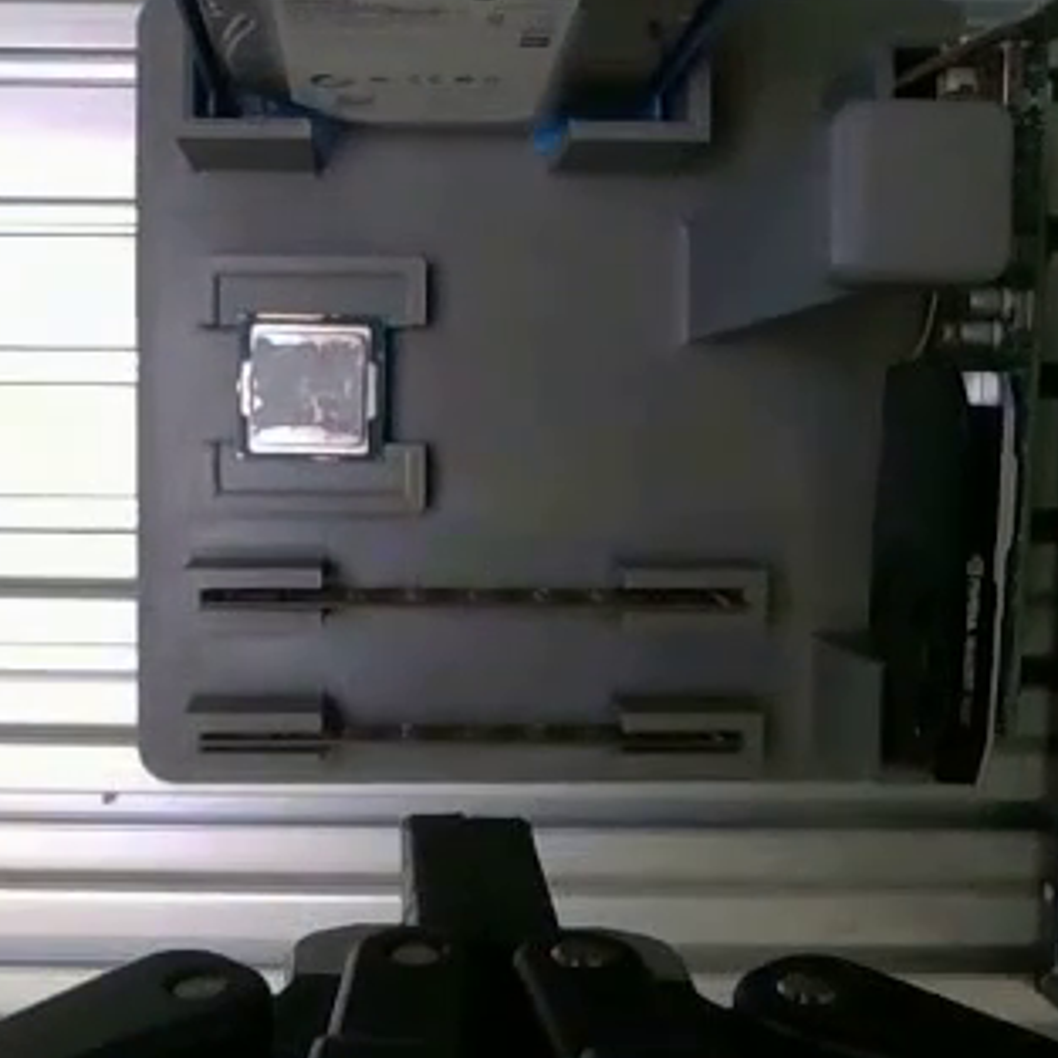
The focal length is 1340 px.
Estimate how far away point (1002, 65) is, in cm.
27.4
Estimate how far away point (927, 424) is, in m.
0.295
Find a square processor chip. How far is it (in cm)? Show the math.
Pixel: (309, 376)
Endpoints: (238, 388), (380, 388)
Apparent size = 380 - 238 = 142 px
Real size ~ 3.6 cm
Distance = focal length * real size / apparent size = 1340 * 3.6 / 142 = 34.0 cm
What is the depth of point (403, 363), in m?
0.347
